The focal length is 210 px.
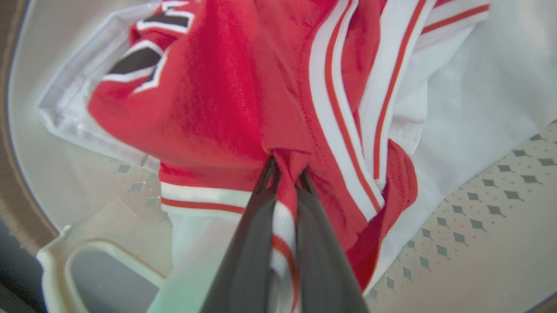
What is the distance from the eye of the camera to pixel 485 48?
11.9 cm

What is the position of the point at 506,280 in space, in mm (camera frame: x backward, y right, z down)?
(-91, 107, 62)

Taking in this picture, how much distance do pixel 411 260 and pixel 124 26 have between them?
20.7 cm

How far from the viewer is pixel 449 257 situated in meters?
0.116

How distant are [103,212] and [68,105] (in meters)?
0.055

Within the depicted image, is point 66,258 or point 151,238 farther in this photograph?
point 151,238

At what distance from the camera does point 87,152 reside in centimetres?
10.4

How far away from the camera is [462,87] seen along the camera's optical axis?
0.131 metres

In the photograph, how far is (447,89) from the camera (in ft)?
0.440

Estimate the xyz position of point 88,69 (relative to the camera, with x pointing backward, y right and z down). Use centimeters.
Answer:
(-9.3, -8.8, -3.7)

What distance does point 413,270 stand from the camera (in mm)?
126

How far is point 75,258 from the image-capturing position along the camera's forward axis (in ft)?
0.285

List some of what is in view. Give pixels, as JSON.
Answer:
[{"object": "jersey", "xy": [226, 108]}]

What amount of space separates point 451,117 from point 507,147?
0.121 ft

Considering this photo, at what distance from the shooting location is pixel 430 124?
0.143 metres

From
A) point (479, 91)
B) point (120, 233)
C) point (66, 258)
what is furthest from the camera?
point (479, 91)

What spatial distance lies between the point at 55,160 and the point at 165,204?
2.06 inches

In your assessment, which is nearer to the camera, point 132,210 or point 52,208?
point 52,208
